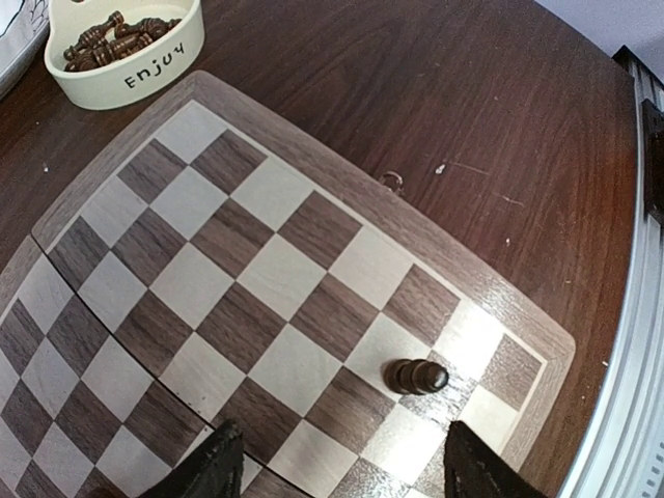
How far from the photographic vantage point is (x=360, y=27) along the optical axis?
0.25 metres

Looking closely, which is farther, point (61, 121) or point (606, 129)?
point (606, 129)

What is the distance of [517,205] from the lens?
21.8cm

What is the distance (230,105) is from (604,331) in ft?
0.96

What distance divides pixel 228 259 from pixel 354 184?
0.07 meters

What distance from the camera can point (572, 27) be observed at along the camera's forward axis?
1.080ft

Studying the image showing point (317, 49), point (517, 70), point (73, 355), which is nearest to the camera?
point (73, 355)

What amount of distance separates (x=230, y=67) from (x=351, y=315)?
195 millimetres

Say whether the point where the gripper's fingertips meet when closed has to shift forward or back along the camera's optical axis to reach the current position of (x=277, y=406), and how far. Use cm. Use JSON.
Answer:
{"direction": "forward", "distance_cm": 4.7}

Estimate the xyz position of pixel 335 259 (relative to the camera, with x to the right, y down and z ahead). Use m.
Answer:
(-0.003, 0.000, 0.163)

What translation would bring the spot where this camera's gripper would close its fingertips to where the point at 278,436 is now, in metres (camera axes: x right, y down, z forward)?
(-0.028, 0.023, 0.043)

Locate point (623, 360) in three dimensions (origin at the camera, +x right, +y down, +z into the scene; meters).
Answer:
(0.212, 0.076, 0.197)

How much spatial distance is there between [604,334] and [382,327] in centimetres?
18.0

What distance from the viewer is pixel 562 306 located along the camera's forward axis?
0.20m

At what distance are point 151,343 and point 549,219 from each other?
257 mm

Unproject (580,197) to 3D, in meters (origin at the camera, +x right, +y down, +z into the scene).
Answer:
(0.191, -0.049, 0.232)

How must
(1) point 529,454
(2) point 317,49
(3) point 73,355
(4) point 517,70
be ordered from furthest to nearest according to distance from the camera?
(4) point 517,70, (2) point 317,49, (1) point 529,454, (3) point 73,355

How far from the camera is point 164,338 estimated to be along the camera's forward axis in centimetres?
14.1

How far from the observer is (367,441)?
0.462 feet

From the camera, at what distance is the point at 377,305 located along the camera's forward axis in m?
0.16

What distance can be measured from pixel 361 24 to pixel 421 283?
0.23m

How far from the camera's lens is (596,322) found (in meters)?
0.20

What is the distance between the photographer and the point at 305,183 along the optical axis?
0.17 meters

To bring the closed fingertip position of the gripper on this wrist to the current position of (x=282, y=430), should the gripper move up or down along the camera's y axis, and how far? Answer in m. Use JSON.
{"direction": "down", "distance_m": 0.021}

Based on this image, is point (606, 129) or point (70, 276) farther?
point (606, 129)

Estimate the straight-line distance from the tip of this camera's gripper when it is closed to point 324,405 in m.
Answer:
0.05
